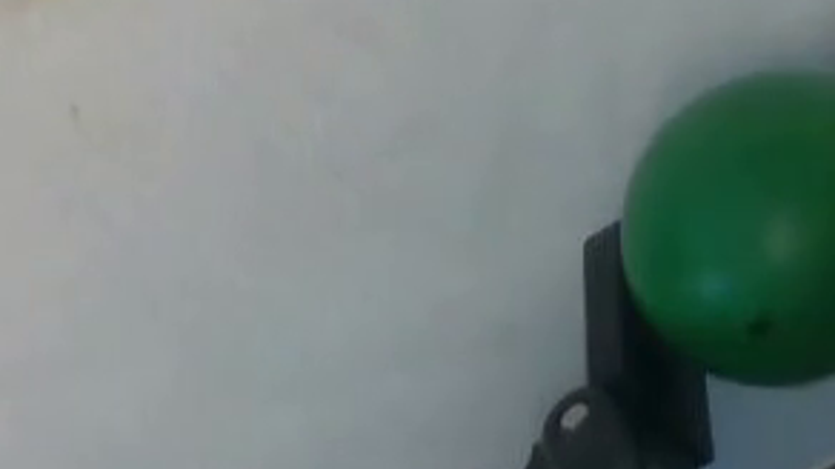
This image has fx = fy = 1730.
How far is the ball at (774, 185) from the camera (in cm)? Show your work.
Physical size ≈ 4.2 cm
Endpoints: (774, 72), (774, 384)
Size in pixels = 384 - 72 = 312 px
Distance from the camera = focal length × physical size / size in pixels = 1730 × 4.2 / 312 = 23.3 cm
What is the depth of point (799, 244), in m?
0.217
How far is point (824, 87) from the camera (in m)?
0.230
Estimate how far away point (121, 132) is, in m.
0.292
